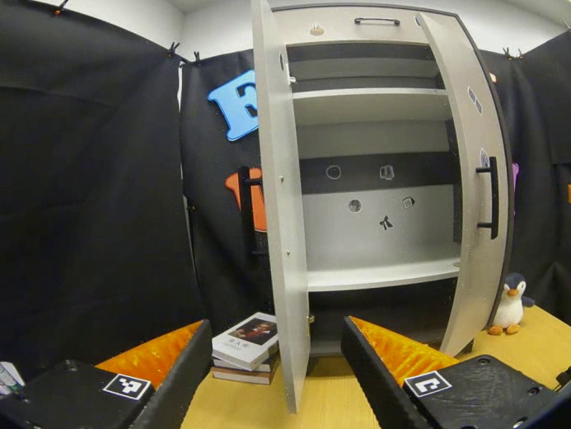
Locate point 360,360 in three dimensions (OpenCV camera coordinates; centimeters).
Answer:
(3.8, 8.4, 11.0)

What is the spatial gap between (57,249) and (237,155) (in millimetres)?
689

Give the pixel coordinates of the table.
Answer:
(286,426)

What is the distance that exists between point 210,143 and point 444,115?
0.795 m

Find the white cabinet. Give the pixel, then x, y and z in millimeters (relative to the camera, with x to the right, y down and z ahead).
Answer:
(381,153), at (280, -200, 712)

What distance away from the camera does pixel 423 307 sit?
2.078 ft

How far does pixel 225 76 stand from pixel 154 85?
285 millimetres

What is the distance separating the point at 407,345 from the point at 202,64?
3.676ft

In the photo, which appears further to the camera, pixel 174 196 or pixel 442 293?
pixel 174 196

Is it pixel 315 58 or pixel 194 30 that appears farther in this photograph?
pixel 194 30

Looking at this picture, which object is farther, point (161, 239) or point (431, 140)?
point (161, 239)

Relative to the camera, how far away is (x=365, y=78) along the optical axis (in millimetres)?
685

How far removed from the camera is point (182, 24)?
38.87 inches

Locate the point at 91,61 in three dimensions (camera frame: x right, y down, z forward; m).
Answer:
(-0.622, -0.555, 0.529)

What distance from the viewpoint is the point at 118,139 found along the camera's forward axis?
69.6 cm

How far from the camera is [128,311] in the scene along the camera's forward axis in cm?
69.9

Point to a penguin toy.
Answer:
(509, 307)

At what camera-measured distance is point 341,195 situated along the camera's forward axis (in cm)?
74.2

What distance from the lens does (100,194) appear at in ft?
2.126

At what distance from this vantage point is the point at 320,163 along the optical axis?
734 mm
